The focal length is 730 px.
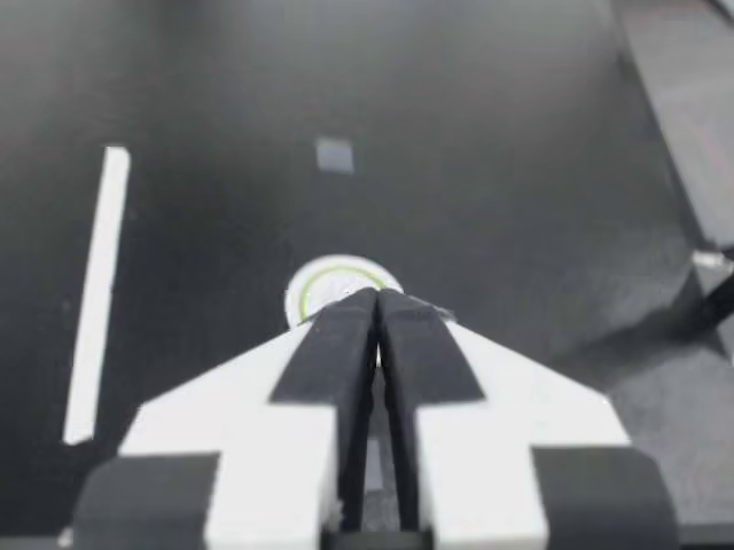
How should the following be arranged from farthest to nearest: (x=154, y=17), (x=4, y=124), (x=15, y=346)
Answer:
1. (x=154, y=17)
2. (x=4, y=124)
3. (x=15, y=346)

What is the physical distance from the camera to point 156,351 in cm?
29.1

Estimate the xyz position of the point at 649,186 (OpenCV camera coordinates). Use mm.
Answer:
(147, -48, 415)

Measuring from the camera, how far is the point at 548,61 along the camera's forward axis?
0.455 m

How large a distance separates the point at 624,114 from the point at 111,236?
0.304 metres

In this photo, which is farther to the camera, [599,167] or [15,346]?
[599,167]

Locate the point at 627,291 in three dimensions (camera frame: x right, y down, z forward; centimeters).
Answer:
(12.0, 1.0, 36.9)

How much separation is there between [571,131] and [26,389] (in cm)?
31.1

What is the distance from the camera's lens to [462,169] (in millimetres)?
386

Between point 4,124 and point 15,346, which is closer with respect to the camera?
point 15,346

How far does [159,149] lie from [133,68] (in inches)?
2.17

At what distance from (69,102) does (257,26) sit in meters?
0.114

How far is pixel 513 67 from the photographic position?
0.443 metres

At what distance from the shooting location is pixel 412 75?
41.7 cm

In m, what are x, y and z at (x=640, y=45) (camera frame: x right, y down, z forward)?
(0.168, -0.152, 0.491)

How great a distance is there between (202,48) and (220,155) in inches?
2.93

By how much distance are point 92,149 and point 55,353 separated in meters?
0.104

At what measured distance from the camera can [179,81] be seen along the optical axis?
37.2 cm

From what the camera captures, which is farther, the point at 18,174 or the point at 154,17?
the point at 154,17

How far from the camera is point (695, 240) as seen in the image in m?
0.401

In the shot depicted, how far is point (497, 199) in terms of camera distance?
38.1cm

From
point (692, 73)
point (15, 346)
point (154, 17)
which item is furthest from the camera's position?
point (692, 73)

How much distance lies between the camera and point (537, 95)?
17.08 inches
